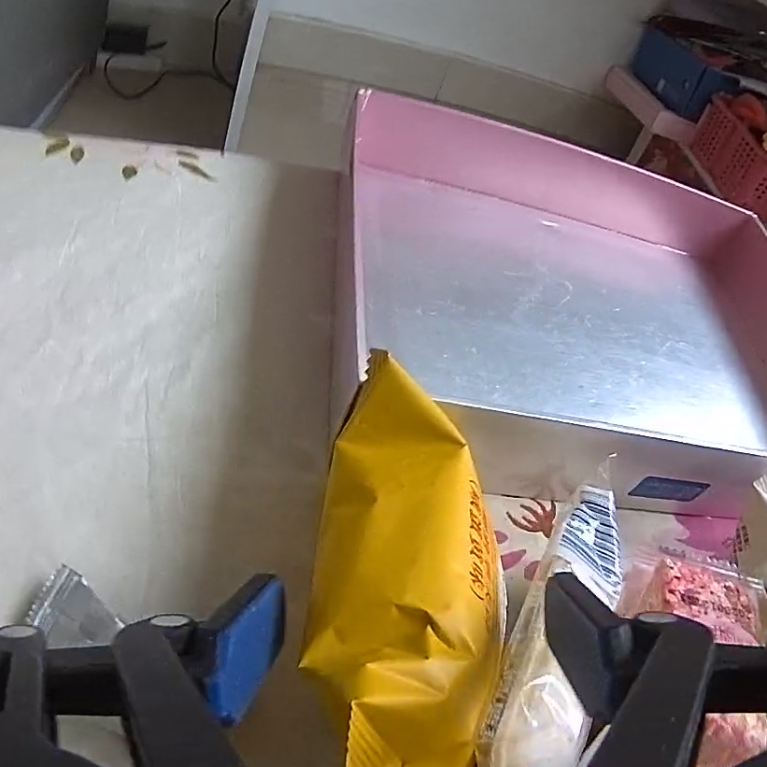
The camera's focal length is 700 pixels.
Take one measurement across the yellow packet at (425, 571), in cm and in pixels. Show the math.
True size ≈ 4.3 cm
Edges: (316, 556), (502, 583)
Size in the image = √((502 - 316)² + (583 - 556)²) = 188 px
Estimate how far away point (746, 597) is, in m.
0.196
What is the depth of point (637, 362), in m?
0.320
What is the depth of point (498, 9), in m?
1.022
